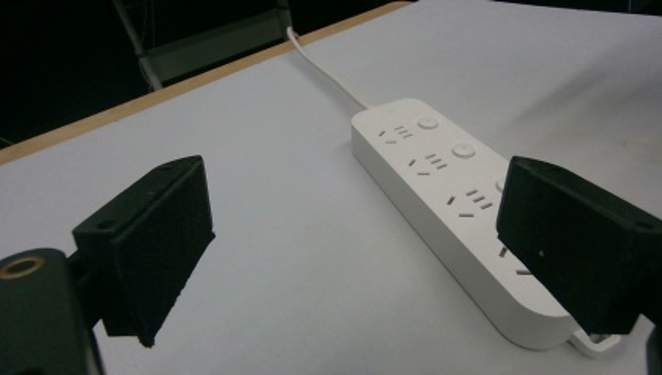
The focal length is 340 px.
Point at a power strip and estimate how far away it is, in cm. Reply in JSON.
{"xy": [434, 169], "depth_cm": 22.4}
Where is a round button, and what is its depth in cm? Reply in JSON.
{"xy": [462, 150], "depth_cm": 23.2}
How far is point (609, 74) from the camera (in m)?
0.350
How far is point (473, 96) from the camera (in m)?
0.351
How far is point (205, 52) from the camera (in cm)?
131.4
